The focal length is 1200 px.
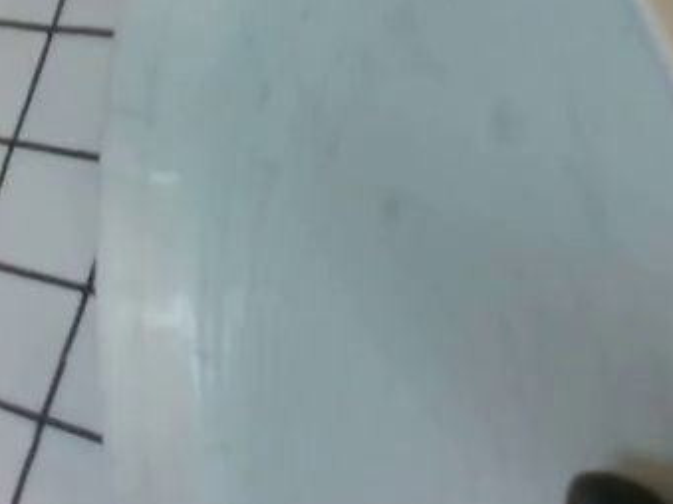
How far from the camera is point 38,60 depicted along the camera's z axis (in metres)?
0.427

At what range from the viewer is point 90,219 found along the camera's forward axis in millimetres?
400

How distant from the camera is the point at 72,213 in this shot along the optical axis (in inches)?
15.88

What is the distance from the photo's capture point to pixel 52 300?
1.313ft

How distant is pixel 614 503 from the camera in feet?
0.356

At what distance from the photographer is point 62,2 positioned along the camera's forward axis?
0.429 m

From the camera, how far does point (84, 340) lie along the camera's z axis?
0.393 metres

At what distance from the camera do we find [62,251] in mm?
402
